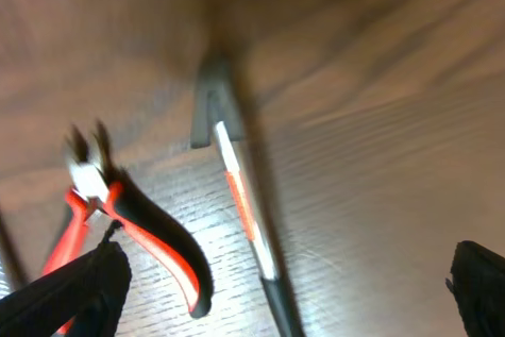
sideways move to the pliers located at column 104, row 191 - left 85 mm
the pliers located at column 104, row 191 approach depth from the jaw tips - 63 mm
